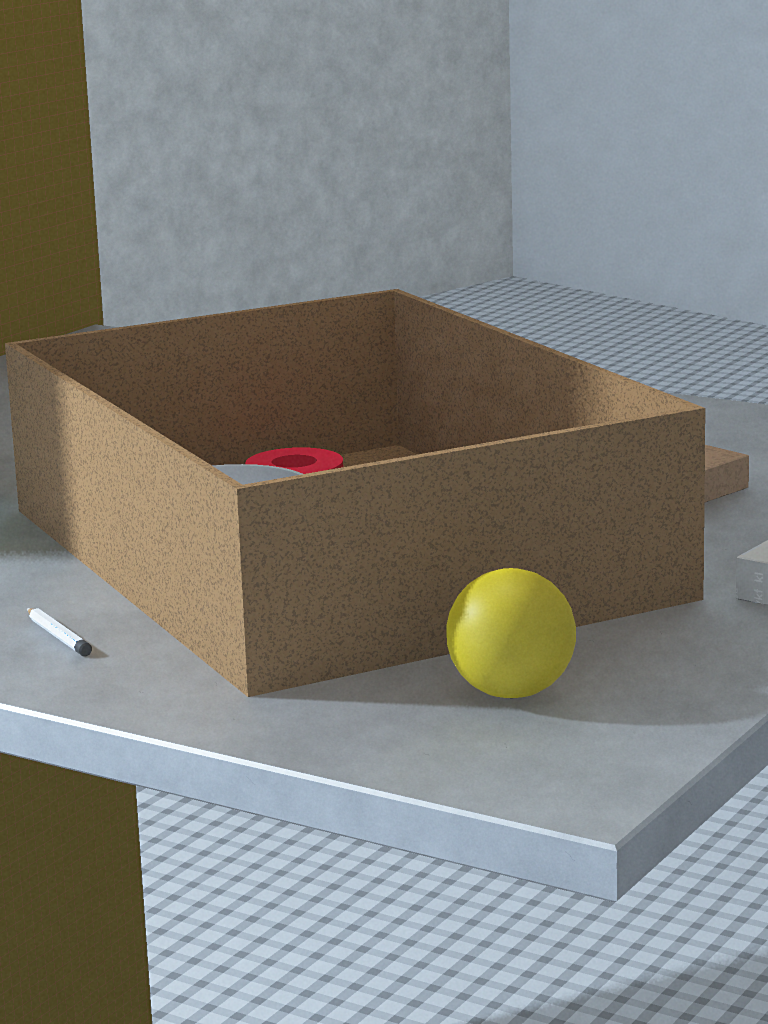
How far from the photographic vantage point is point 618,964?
2708 mm

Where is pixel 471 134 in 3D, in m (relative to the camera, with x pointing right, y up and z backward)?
(0.228, 0.983, -6.129)

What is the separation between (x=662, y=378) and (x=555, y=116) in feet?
3.68

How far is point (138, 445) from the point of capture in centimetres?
139.1

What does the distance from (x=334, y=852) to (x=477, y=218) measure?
3.43 meters

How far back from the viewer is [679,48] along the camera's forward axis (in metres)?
5.71

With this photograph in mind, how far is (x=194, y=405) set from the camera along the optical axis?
1.67m

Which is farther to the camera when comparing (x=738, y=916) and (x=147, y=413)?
(x=738, y=916)

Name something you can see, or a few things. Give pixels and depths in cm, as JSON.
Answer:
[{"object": "ball", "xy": [511, 633], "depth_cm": 124.3}]

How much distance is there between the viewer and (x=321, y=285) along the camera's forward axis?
232.31 inches

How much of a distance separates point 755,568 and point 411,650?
8.76 inches

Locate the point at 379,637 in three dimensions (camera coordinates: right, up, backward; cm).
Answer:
(-0.3, -7.1, -132.5)

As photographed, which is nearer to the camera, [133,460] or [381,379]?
[133,460]

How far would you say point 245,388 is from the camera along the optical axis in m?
1.69

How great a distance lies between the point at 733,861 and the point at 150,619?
1.68 metres

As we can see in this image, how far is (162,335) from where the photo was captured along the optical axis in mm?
1647

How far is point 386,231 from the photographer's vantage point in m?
6.01

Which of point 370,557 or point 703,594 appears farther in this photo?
point 703,594
